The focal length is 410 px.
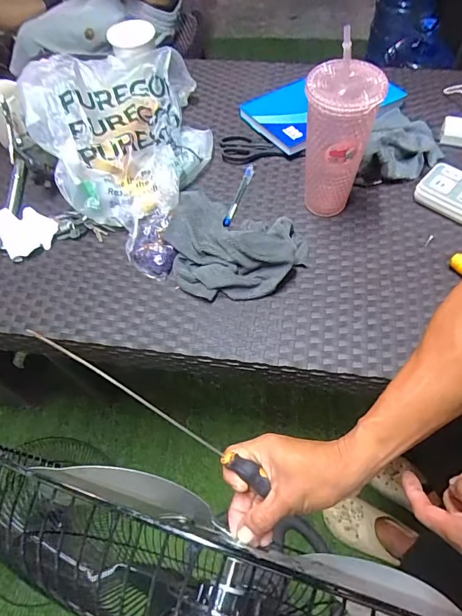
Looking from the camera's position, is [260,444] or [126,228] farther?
[126,228]

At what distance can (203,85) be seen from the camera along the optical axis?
88.5 centimetres

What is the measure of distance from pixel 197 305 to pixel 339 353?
0.21 m

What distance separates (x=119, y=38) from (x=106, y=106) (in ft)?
0.53

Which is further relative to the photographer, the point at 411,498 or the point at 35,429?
the point at 35,429

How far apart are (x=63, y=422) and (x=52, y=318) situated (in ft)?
2.32

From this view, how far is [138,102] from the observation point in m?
0.73

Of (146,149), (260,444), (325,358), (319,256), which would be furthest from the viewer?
(146,149)

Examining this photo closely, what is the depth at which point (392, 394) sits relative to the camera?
346mm

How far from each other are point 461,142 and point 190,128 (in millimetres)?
501

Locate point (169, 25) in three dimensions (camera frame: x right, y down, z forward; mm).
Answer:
(-203, -940, 1394)

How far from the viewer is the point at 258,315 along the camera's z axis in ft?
1.95

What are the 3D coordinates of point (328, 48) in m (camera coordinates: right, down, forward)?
(0.547, -1.443, 2.303)

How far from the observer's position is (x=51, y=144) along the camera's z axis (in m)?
0.69

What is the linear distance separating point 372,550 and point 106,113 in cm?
112.9

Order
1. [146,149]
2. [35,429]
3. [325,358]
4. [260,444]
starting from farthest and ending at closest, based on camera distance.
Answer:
[35,429] > [146,149] > [325,358] > [260,444]

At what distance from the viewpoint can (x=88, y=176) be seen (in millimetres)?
679

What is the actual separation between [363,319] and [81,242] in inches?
18.39

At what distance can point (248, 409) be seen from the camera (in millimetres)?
1236

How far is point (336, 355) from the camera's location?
55.3 centimetres

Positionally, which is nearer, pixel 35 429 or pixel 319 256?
pixel 319 256

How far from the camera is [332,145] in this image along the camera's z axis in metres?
0.56

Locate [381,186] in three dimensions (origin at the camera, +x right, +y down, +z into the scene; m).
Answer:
(0.260, -0.209, 0.703)
